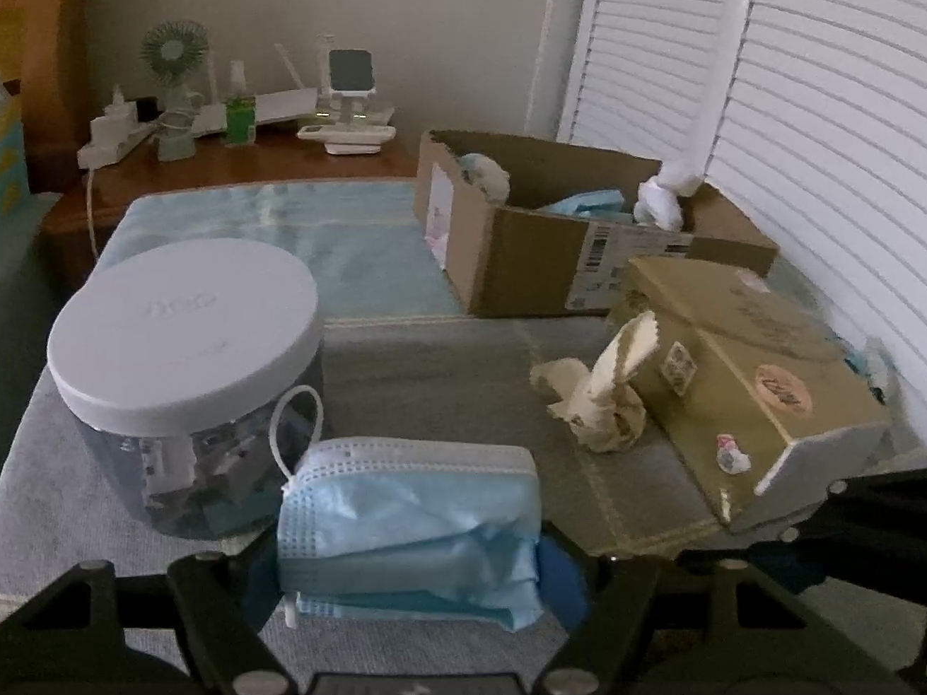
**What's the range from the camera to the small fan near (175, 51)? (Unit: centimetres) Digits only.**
53.9

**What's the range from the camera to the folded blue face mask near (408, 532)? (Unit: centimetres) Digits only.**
13.0

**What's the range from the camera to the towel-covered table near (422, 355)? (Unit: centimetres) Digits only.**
26.4

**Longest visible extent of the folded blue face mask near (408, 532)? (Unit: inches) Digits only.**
2.7

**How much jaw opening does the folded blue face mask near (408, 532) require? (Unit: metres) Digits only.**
0.049

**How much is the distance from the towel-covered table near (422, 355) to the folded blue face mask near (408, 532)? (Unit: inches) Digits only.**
5.7

